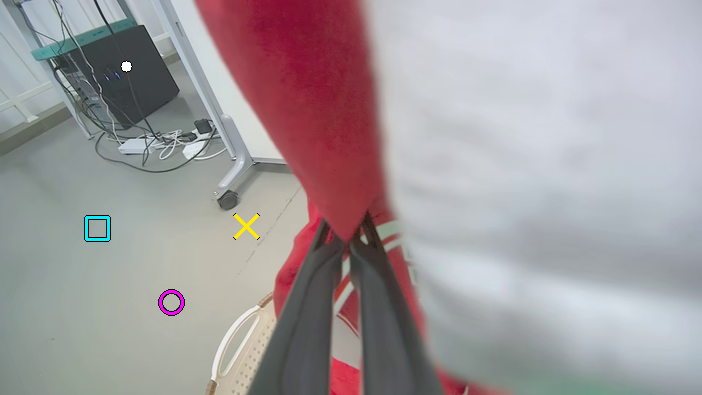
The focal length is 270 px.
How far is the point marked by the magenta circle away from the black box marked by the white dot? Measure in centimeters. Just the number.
159.3
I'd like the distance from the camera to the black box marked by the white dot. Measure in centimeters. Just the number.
152.0
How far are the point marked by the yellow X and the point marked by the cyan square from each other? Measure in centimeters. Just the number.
59.4
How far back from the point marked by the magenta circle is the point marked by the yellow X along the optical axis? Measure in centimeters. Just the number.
15.3
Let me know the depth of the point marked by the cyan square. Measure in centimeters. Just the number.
92.4
